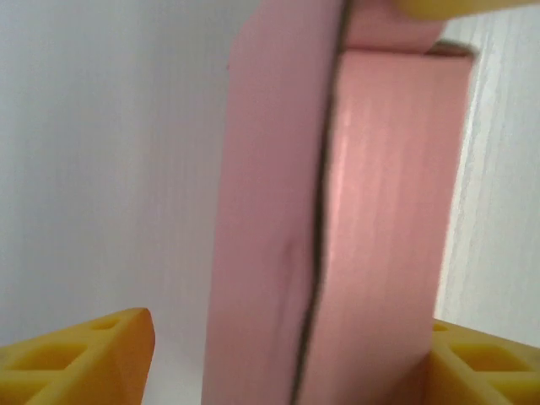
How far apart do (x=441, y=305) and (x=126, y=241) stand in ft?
0.557

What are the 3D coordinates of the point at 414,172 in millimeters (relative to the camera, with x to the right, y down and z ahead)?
(27, -5, 60)

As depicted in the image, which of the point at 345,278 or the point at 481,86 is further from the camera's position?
the point at 481,86

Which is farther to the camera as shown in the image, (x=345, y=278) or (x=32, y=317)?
(x=32, y=317)

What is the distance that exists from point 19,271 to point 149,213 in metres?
0.083

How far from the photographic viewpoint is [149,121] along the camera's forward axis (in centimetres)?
17.1

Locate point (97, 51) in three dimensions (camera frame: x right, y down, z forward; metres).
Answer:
(-0.087, -0.078, 0.169)

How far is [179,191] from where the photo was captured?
0.173 meters

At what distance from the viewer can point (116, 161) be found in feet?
0.569

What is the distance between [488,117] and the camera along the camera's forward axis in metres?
0.161

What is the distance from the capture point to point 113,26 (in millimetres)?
167

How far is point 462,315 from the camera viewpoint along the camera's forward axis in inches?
6.75

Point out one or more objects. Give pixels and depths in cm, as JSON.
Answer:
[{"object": "box", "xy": [380, 219], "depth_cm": 6.0}]

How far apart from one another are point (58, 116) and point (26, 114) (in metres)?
0.018

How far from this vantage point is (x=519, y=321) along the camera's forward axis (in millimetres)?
170

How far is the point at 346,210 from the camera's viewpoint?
59 millimetres

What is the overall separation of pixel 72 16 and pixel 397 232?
0.632 feet

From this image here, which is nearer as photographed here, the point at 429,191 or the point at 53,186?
the point at 429,191
